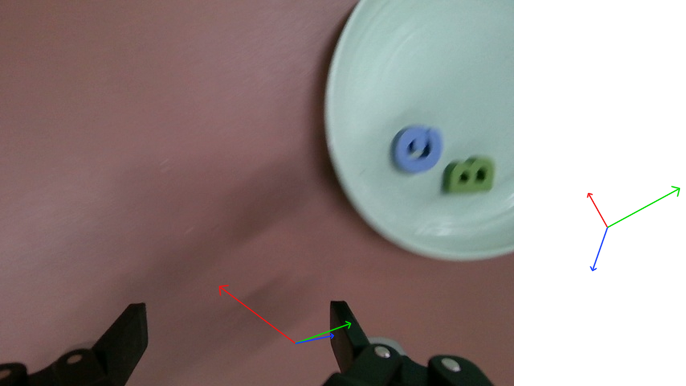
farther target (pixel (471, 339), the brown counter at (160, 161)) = Pixel (471, 339)
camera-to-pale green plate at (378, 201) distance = 0.208 metres
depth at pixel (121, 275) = 0.221 metres
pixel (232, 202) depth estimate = 0.215 metres
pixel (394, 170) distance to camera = 0.213 metres
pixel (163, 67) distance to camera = 0.195 metres
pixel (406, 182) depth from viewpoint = 0.216 metres
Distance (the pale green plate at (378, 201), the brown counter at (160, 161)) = 0.148 metres
